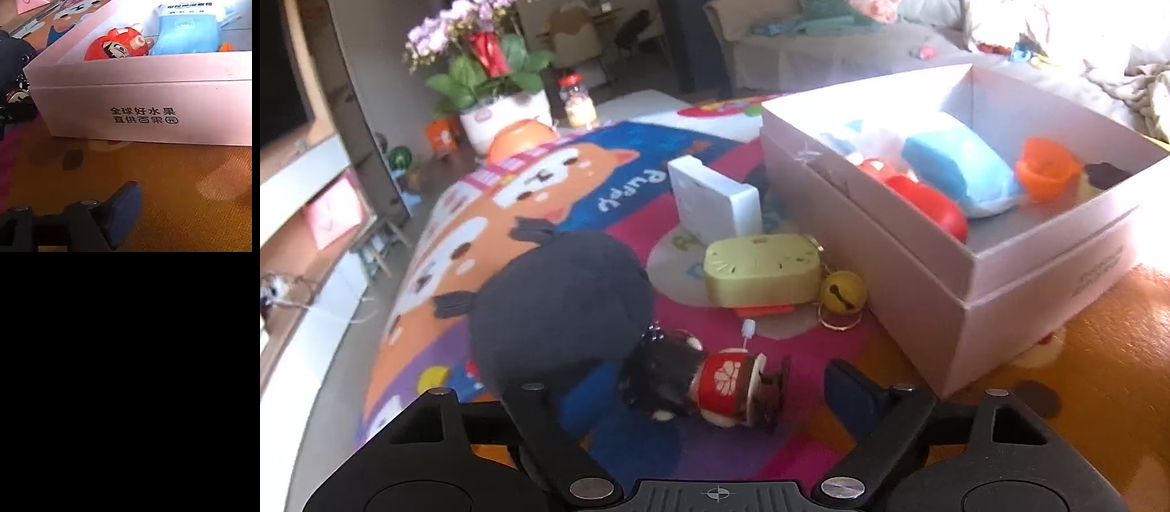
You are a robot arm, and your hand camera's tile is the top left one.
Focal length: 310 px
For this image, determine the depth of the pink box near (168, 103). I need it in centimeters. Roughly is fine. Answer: Roughly 19 centimeters.
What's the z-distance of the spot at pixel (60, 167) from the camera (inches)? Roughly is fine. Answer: It's roughly 9 inches from the lens.
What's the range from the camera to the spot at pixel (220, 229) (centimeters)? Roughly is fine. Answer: About 15 centimeters from the camera.
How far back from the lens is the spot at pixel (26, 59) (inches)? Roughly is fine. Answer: Estimated at 14 inches.
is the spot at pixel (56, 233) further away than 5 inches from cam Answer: No.
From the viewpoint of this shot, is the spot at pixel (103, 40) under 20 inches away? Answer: Yes.
